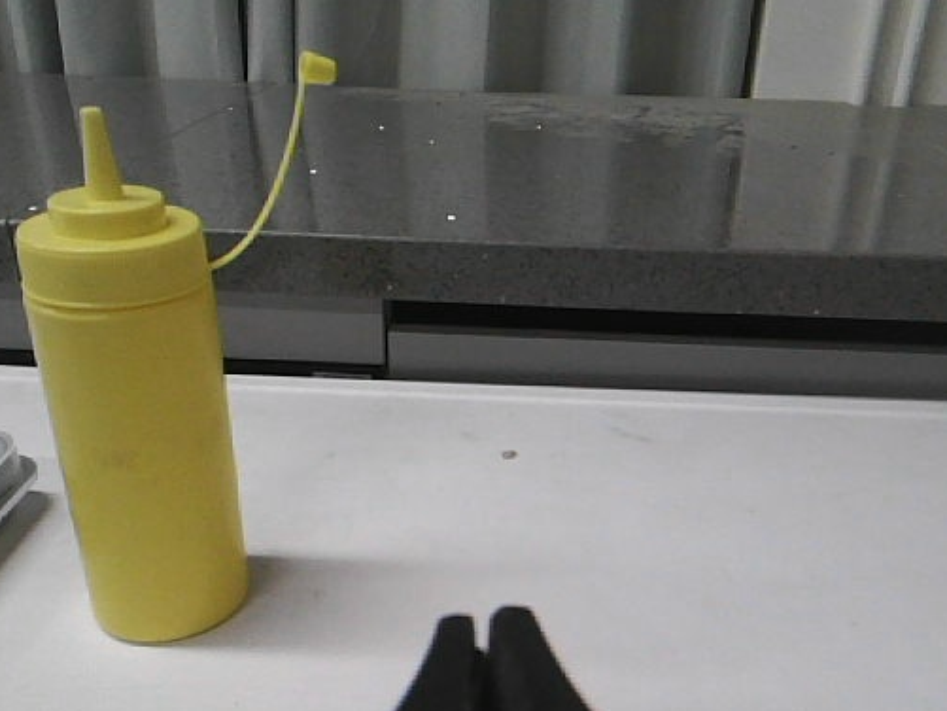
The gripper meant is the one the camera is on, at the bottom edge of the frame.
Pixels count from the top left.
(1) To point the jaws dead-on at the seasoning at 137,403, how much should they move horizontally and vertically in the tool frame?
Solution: 124 millimetres left, 34 millimetres down.
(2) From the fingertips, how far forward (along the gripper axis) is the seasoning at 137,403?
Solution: 206 millimetres.
